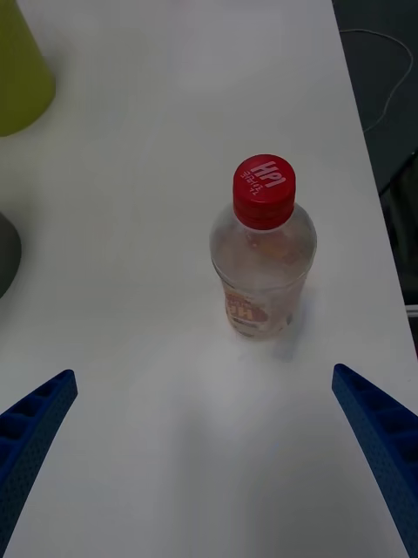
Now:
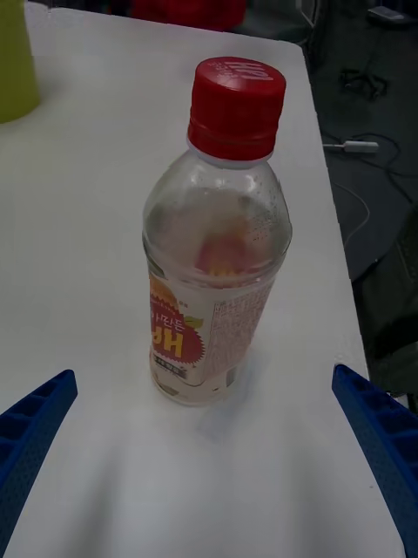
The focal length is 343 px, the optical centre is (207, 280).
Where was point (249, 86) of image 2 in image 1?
[270, 193]
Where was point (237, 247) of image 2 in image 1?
[280, 268]
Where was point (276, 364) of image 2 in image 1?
[323, 295]
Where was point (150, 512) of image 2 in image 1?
[252, 412]
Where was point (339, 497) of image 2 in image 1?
[382, 383]
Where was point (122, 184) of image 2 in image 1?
[158, 157]
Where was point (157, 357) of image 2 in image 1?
[234, 318]
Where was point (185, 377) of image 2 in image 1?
[257, 327]
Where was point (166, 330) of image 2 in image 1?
[239, 307]
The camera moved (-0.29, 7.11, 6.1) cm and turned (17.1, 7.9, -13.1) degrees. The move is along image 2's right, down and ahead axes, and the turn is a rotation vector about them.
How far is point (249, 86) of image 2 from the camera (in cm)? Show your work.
In image 1: (270, 193)
Lens distortion: small
Without the rotation = (270, 193) rotated by (-17.1, -7.9, 13.1) degrees = (227, 308)
Parallax in y = 308 - 86 = 222 px
Pixels from centre = 308 - 280 = 28 px
Depth = (focal length * move down - pixels from centre * move ahead) / parallax = (343 * 7.11 - 28 * 6.1) / 222 = (2438.73 - 170.8) / 222 = 2267.93 / 222 = 10.2 cm
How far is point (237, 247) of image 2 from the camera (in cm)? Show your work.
In image 1: (280, 268)
Lens distortion: small
Without the rotation = (280, 268) rotated by (-17.1, -7.9, 13.1) degrees = (223, 383)
Parallax in y = 383 - 247 = 136 px
Pixels from centre = 383 - 280 = 103 px
Depth = (focal length * move down - pixels from centre * move ahead) / parallax = (343 * 7.11 - 103 * 6.1) / 136 = (2438.73 - 628.3) / 136 = 1810.43 / 136 = 13.3 cm
